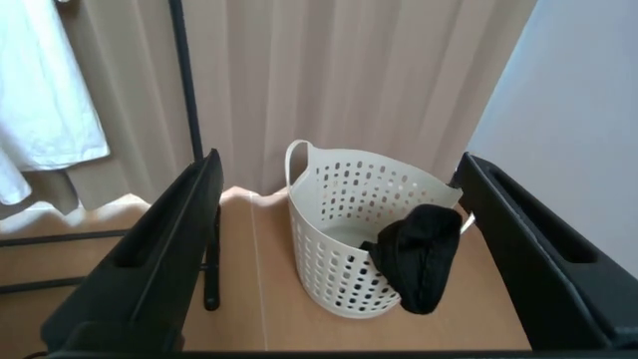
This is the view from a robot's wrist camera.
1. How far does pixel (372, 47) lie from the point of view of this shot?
It's 36.7 inches away.
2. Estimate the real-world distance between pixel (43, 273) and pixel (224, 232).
roughly 19.6 inches
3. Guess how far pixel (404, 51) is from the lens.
Around 37.8 inches.
